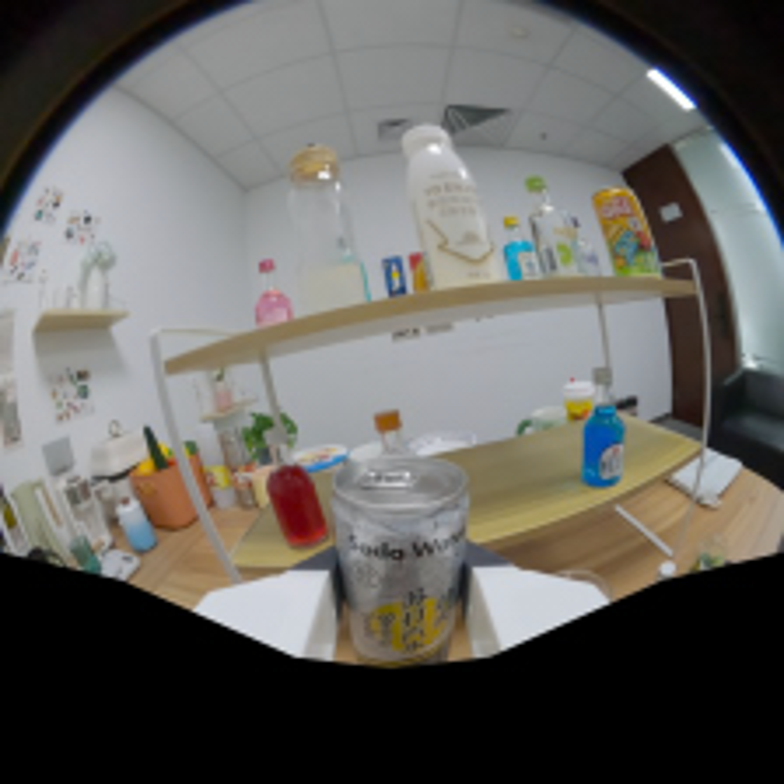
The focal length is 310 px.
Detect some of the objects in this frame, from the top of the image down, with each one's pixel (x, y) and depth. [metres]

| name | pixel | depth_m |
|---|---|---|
| clear bottle green cap | [537, 183] | 0.181 |
| white milk bottle | [442, 194] | 0.170 |
| glass bottle with cork | [551, 229] | 0.179 |
| blue liquid bottle | [519, 253] | 0.274 |
| glass bottle with cork | [330, 271] | 0.183 |
| pink liquid bottle | [274, 306] | 0.292 |
| blue liquid bottle | [603, 432] | 0.200 |
| orange pot | [162, 498] | 0.511 |
| red liquid bottle | [295, 505] | 0.211 |

